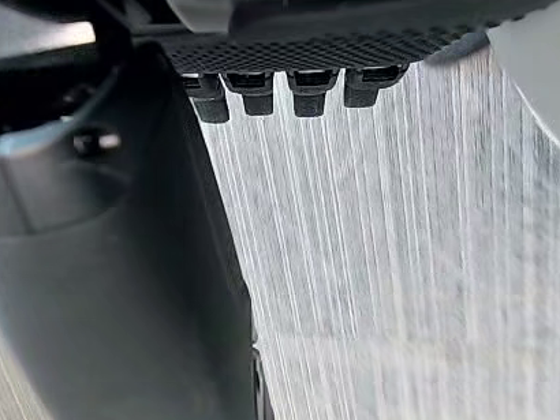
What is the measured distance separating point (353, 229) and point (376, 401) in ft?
1.211

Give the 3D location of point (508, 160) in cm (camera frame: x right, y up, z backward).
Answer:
(33.5, 7.3, -60.7)

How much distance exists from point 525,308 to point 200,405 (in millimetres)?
740

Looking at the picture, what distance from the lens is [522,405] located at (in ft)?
2.420

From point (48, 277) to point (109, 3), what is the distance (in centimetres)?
3.7

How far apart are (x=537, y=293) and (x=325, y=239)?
34.4 centimetres

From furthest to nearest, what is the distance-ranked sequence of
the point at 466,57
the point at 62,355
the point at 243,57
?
the point at 466,57 → the point at 243,57 → the point at 62,355

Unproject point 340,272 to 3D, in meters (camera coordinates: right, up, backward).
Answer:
(0.112, -0.115, -0.768)

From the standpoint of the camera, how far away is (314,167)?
2.347 feet

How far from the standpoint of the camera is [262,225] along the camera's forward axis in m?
0.791

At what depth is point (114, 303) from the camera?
0.057m

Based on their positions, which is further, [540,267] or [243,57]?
[540,267]

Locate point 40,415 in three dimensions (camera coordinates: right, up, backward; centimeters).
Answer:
(-70.9, -60.8, -125.1)

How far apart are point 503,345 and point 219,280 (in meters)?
0.776

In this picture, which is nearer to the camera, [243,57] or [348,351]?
[243,57]

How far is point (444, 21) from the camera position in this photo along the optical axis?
0.217ft

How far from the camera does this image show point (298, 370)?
88.1cm

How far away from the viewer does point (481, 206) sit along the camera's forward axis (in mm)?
642

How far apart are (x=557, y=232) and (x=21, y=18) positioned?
0.723 meters

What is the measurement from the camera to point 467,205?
64.9 cm

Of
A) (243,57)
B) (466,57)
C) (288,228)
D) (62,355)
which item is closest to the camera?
(62,355)

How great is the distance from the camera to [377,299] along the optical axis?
0.762 metres

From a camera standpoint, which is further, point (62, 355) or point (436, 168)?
point (436, 168)
